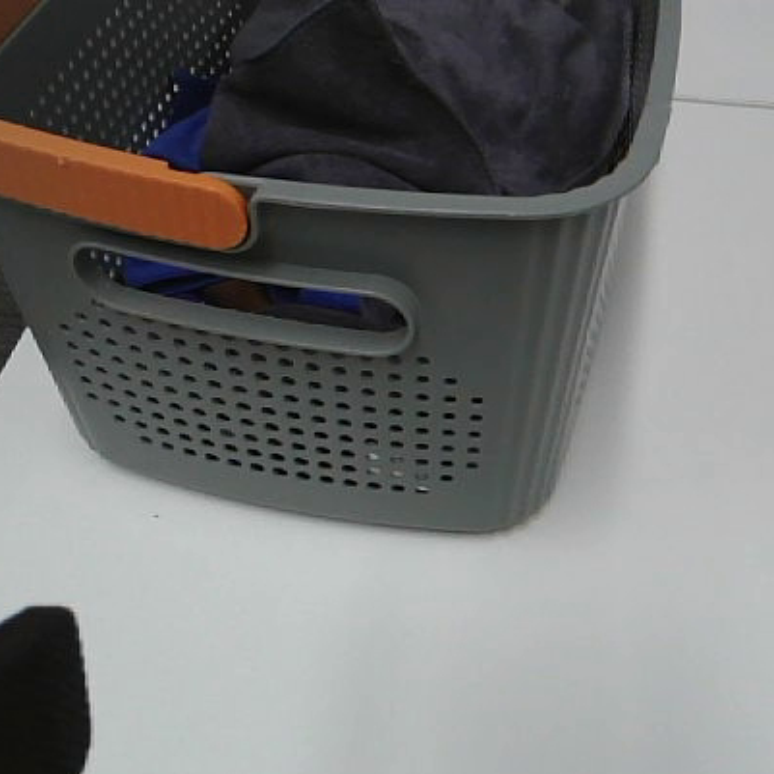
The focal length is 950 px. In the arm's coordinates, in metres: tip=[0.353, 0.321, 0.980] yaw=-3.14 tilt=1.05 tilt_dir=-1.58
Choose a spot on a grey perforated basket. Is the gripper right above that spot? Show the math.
Grey perforated basket: pixel (334, 414)
Spot straight below the gripper: below the picture
Gap right in the picture ≈ -0.041 m
Gap up in the picture ≈ 0.185 m
Picture right, in the arm's axes = (cos(yaw), sin(yaw)) = (cos(-3.14), sin(-3.14)) = (-1.000, -0.002)
Picture up, in the arm's axes = (-sin(yaw), cos(yaw)) = (0.002, -1.000)
Move = gap right × picture right + gap up × picture up = -0.041 × (-1.000, -0.002) + 0.185 × (0.002, -1.000) = (0.041, -0.185) m
Target = tip + move = (0.353, 0.321) + (0.041, -0.185) = (0.394, 0.136) m
Distance to move = √(0.041² + (-0.185)²) = 0.189 m
Lined up (within 0.02 m)? 0.189 ≥ 0.02, so no
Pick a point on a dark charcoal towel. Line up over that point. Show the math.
Dark charcoal towel: pixel (431, 87)
Spot straight below the gripper: below the picture
Gap right in the picture ≈ -0.008 m
Gap up in the picture ≈ 0.364 m
Picture right, in the arm's axes = (cos(yaw), sin(yaw)) = (cos(-3.14), sin(-3.14)) = (-1.000, -0.002)
Picture up, in the arm's axes = (-sin(yaw), cos(yaw)) = (0.002, -1.000)
Move = gap right × picture right + gap up × picture up = -0.008 × (-1.000, -0.002) + 0.364 × (0.002, -1.000) = (0.009, -0.364) m
Target = tip + move = (0.353, 0.321) + (0.009, -0.364) = (0.362, -0.043) m
Distance to move = √(0.009² + (-0.364)²) = 0.364 m
Lined up already (within 0.02 m)? 0.364 ≥ 0.02, so no
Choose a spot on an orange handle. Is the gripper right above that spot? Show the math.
Orange handle: pixel (64, 163)
Spot straight below the gripper: below the picture
Gap right in the picture ≈ -0.117 m
Gap up in the picture ≈ 0.191 m
Picture right, in the arm's axes = (cos(yaw), sin(yaw)) = (cos(-3.14), sin(-3.14)) = (-1.000, -0.002)
Picture up, in the arm's axes = (-sin(yaw), cos(yaw)) = (0.002, -1.000)
Move = gap right × picture right + gap up × picture up = -0.117 × (-1.000, -0.002) + 0.191 × (0.002, -1.000) = (0.117, -0.191) m
Target = tip + move = (0.353, 0.321) + (0.117, -0.191) = (0.470, 0.130) m
Distance to move = √(0.117² + (-0.191)²) = 0.224 m
Lined up (within 0.02 m)? 0.224 ≥ 0.02, so no
